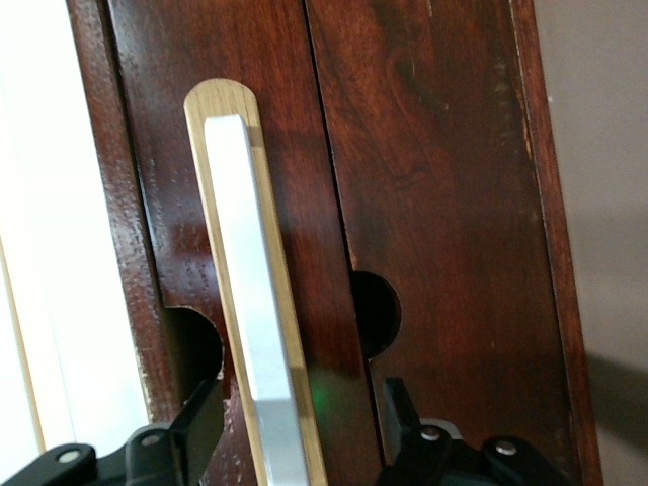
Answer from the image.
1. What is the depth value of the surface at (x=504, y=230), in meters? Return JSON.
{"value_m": 0.182}
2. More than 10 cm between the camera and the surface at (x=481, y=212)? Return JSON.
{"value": true}
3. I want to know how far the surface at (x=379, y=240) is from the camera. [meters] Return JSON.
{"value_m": 0.176}
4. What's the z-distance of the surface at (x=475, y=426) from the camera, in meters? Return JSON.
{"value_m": 0.185}
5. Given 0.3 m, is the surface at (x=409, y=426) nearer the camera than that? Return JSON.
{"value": true}
